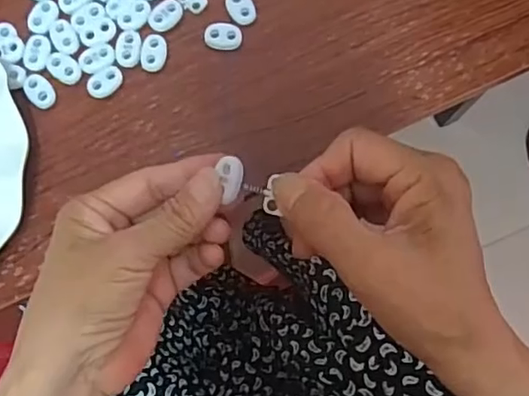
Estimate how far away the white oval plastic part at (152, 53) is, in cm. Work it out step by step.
Edge pixels: (154, 33), (154, 72)
Real size ≈ 2.4 cm
Apparent size = 72 - 33 = 39 px
Focal length ≈ 580 px
Distance from the camera = focal length · real size / apparent size = 580 · 2.4 / 39 = 35.7 cm
